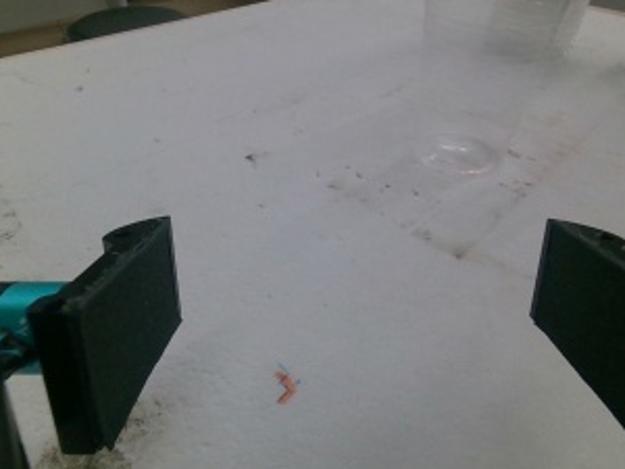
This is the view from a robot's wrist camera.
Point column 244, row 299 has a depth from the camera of 16.7 cm.
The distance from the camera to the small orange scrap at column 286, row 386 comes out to 13.9 cm.
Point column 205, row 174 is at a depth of 23.3 cm.
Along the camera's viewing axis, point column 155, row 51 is 37.8 cm out.
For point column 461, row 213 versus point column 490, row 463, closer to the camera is point column 490, row 463.
